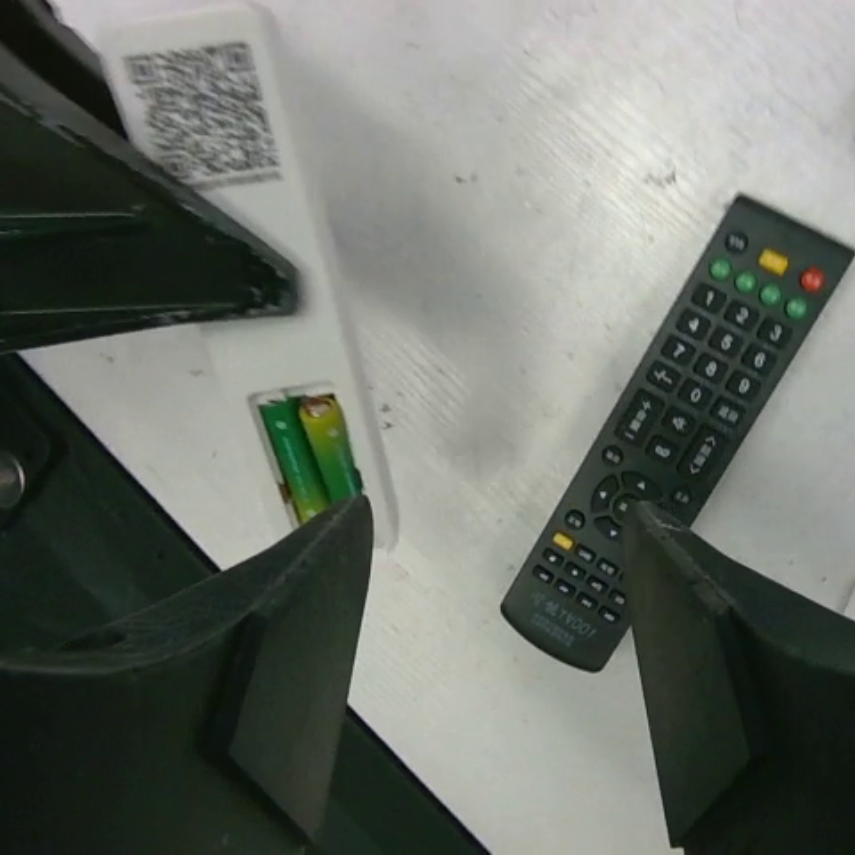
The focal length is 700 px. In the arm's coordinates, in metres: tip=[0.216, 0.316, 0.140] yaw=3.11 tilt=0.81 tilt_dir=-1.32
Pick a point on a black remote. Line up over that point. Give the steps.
Black remote: at (759, 285)
Spot straight below the gripper: (589, 446)
Gap right in the image ≈ 0.059 m
Gap up in the image ≈ 0.060 m
Image right, in the arm's axes = (cos(yaw), sin(yaw)) = (cos(3.11), sin(3.11)) = (-1.000, 0.032)
Image up, in the arm's axes = (-sin(yaw), cos(yaw)) = (-0.032, -1.000)
Move = gap right × image right + gap up × image up = 0.059 × (-1.000, 0.032) + 0.060 × (-0.032, -1.000) = (-0.061, -0.058) m
Goal = tip + move = (0.216, 0.316) + (-0.061, -0.058) = (0.155, 0.258) m
Length of the move = √((-0.061)² + (-0.058)²) = 0.084 m
Lined up already (within 0.02 m)? 0.084 ≥ 0.02, so no
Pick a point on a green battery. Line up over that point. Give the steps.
Green battery: at (285, 431)
Spot straight below the gripper: (589, 446)
Gap right in the image ≈ -0.067 m
Gap up in the image ≈ 0.013 m
Image right, in the arm's axes = (cos(yaw), sin(yaw)) = (cos(3.11), sin(3.11)) = (-1.000, 0.032)
Image up, in the arm's axes = (-sin(yaw), cos(yaw)) = (-0.032, -1.000)
Move = gap right × image right + gap up × image up = -0.067 × (-1.000, 0.032) + 0.013 × (-0.032, -1.000) = (0.067, -0.015) m
Goal = tip + move = (0.216, 0.316) + (0.067, -0.015) = (0.283, 0.301) m
Length of the move = √(0.067² + (-0.015)²) = 0.069 m
Lined up already (within 0.02 m)? 0.069 ≥ 0.02, so no
